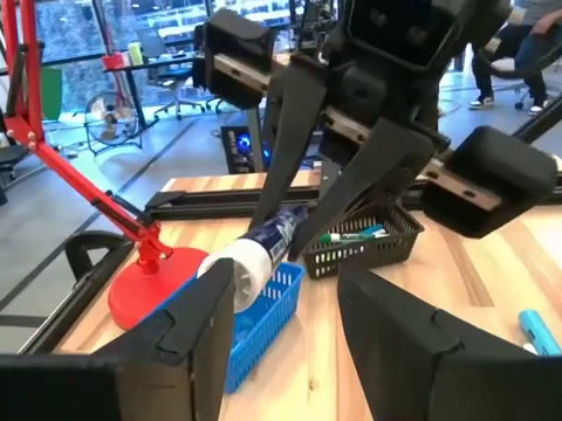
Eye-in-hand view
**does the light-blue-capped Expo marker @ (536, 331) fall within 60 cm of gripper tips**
Yes.

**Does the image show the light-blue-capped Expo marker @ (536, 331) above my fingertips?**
No.

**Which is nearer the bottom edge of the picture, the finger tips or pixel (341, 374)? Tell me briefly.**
Pixel (341, 374) is nearer the bottom of the picture than the finger tips.

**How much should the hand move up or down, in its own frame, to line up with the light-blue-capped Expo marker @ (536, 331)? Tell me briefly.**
Go 6.4 in down.

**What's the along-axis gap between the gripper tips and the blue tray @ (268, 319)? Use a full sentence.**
The along-axis distance from the fingertips to the blue tray @ (268, 319) works out to 8.5 in.

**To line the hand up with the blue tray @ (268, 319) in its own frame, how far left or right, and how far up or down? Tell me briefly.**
You'd move 0.1 in right and 6.6 in down.

